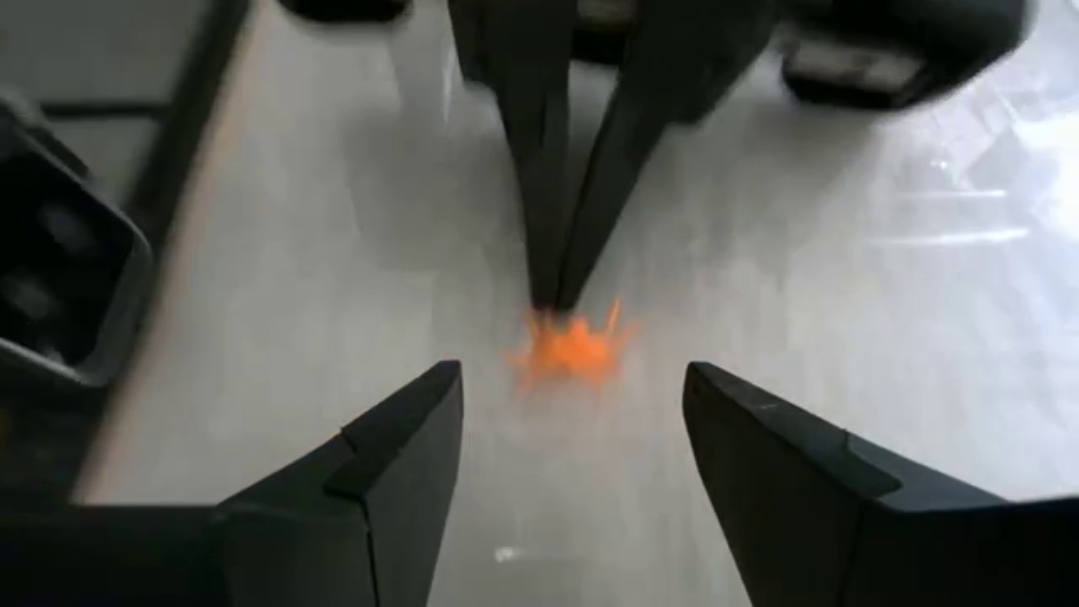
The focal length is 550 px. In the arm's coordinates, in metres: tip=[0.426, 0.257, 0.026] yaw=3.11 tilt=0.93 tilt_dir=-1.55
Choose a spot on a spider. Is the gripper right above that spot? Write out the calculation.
Spider: at (575, 353)
Spot straight below the gripper: (588, 437)
Gap right in the picture ≈ -0.002 m
Gap up in the picture ≈ 0.022 m
Picture right, in the arm's axes = (cos(yaw), sin(yaw)) = (cos(3.11), sin(3.11)) = (-1.000, 0.032)
Picture up, in the arm's axes = (-sin(yaw), cos(yaw)) = (-0.032, -1.000)
Move = gap right * picture right + gap up * picture up = -0.002 * (-1.000, 0.032) + 0.022 * (-0.032, -1.000) = (0.001, -0.022) m
Target = tip + move = (0.426, 0.257) + (0.001, -0.022) = (0.427, 0.235) m
Length of the move = sqrt(0.001^2 + (-0.022)^2) = 0.022 m
Lined up (within 0.02 m)? 0.022 >= 0.02, so no
